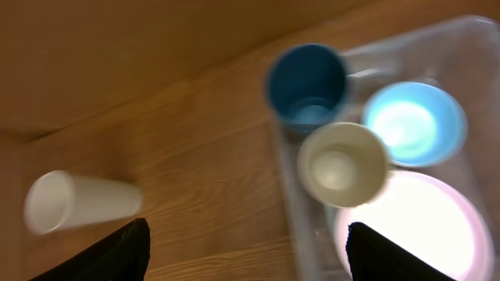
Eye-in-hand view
> What translation vector, in inches, points from the camera to the beige cup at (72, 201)? Axes: x right, y down, z forward.
[-10.5, 3.6, 14.8]
